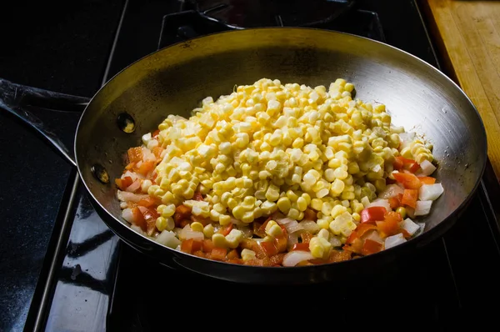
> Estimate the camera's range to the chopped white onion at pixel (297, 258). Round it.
That's 0.52 m.
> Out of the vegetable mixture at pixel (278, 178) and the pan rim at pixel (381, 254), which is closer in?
Looks like the pan rim.
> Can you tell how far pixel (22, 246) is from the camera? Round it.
Looks like 0.64 m.
